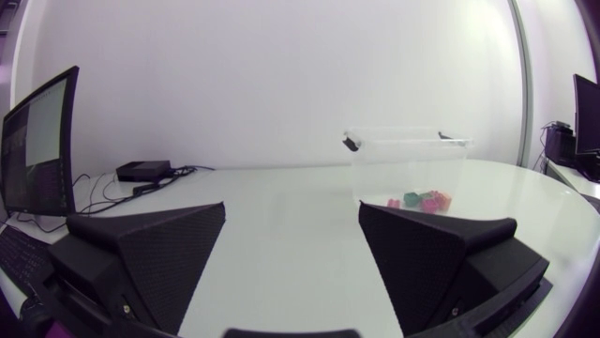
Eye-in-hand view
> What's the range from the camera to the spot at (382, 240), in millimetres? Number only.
80
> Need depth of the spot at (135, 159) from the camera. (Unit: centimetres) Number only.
81.2
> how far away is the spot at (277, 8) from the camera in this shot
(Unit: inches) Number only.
25.6
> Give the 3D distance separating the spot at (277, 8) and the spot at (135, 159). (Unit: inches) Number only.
35.5
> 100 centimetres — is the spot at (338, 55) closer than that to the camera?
Yes.
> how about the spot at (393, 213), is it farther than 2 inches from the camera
Yes.
